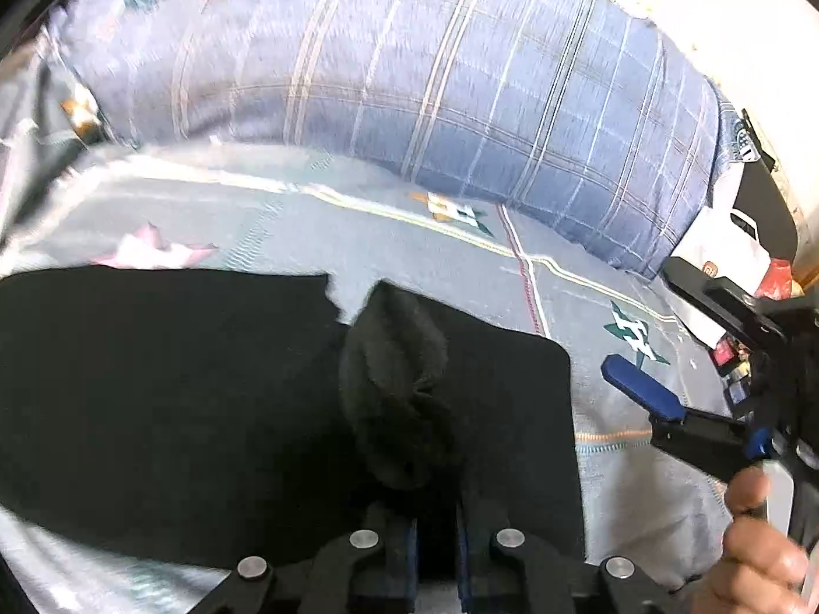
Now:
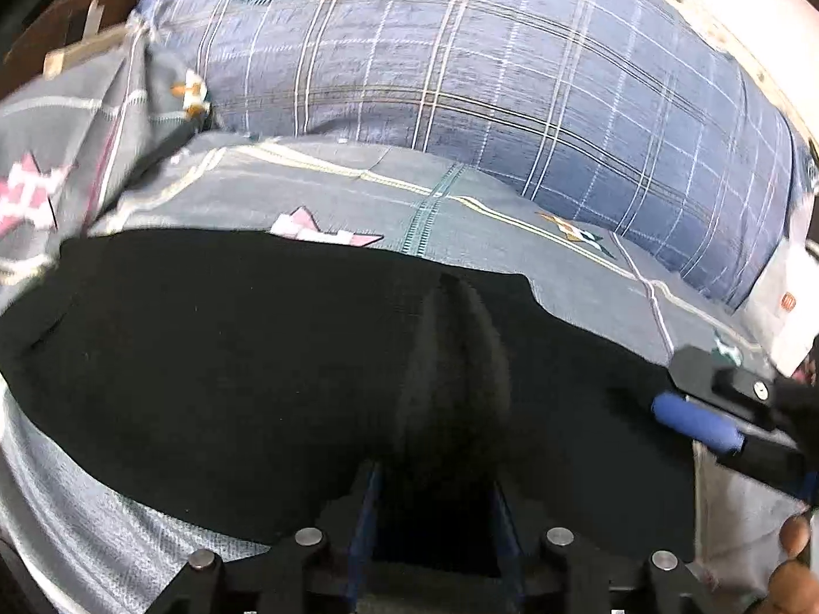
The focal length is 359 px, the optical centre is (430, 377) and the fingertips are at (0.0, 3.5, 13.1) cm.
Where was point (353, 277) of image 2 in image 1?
[163, 300]
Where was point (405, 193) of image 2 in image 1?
[257, 194]
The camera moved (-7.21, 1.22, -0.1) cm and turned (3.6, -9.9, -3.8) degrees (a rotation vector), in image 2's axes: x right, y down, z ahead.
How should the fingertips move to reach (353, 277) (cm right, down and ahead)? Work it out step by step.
Same point in image 1: (163, 300)
Lens distortion: too large to triangulate
Estimated depth ≈ 16.5 cm
Right of the camera ≈ -3.7 cm
Down from the camera ≈ -4.8 cm
Offset = (right, down, depth) - fingertips = (-3.7, -4.8, 16.5) - (0.0, 3.5, 13.1) = (-3.7, -8.3, 3.4) cm
If I closed now, would that point be between the fingertips? no
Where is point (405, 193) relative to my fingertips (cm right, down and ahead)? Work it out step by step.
Same point in image 1: (257, 194)
Lens distortion: too large to triangulate
Estimated depth ≈ 28.8 cm
Right of the camera ≈ -2.2 cm
Down from the camera ≈ -16.3 cm
Offset = (right, down, depth) - fingertips = (-2.2, -16.3, 28.8) - (0.0, 3.5, 13.1) = (-2.2, -19.8, 15.7) cm
If I closed now, would that point be between the fingertips? no
